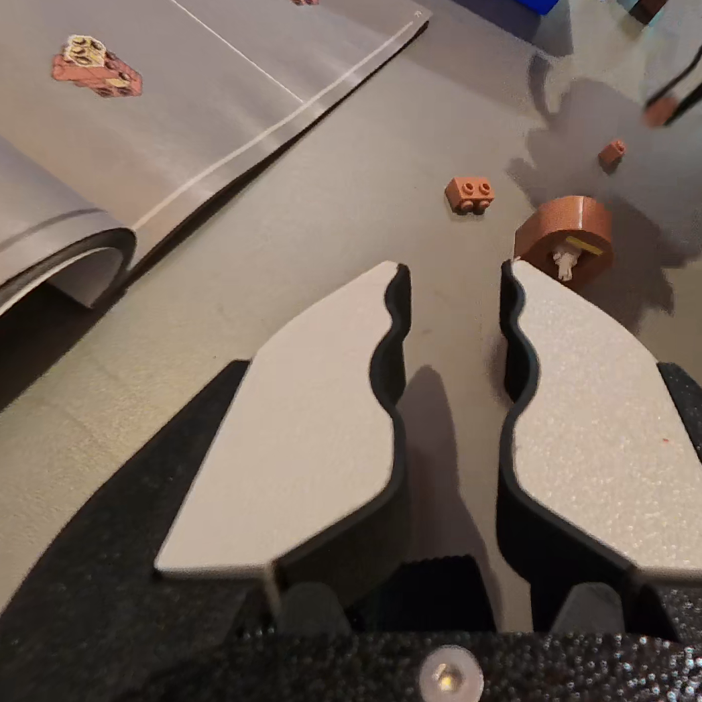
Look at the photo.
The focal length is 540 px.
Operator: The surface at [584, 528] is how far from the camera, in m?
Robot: About 0.063 m.
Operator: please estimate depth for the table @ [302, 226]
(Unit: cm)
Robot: About 17.8 cm.
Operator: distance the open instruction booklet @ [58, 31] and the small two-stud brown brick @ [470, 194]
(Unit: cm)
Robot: About 13.5 cm.
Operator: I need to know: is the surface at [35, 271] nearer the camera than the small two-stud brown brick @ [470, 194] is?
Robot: Yes.
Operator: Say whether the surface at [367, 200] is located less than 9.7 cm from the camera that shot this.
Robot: No.
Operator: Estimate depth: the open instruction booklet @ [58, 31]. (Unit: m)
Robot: About 0.169 m.
